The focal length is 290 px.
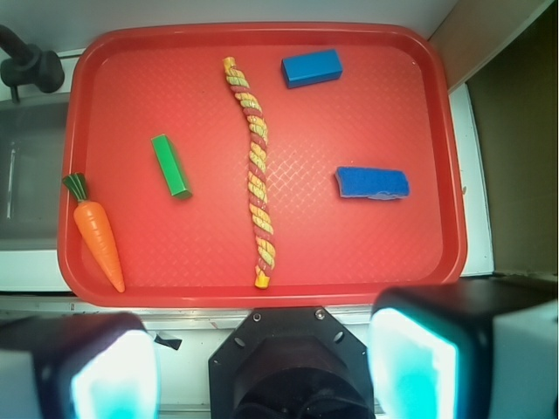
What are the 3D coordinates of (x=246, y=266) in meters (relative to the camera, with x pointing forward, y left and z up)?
(0.283, 0.018, -0.052)

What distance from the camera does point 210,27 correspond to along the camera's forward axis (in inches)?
11.75

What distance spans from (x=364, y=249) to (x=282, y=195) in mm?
98

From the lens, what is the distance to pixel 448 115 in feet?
0.961

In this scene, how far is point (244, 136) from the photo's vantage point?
29.7 centimetres

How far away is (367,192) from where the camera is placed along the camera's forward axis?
28.0cm

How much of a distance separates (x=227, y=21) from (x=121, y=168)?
19.3 centimetres

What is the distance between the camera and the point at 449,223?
0.287 m

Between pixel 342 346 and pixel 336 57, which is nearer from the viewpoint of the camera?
pixel 342 346

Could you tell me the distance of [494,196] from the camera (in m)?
0.295

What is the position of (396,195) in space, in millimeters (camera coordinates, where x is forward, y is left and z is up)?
(283, -130, 19)

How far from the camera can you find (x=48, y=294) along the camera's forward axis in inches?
11.05

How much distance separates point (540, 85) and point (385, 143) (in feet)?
0.477

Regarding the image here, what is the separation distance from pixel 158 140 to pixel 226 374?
227 mm

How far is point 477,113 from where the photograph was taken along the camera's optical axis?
0.307 metres

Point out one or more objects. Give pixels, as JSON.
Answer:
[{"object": "rope", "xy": [257, 175]}]

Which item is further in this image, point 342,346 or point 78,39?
point 78,39
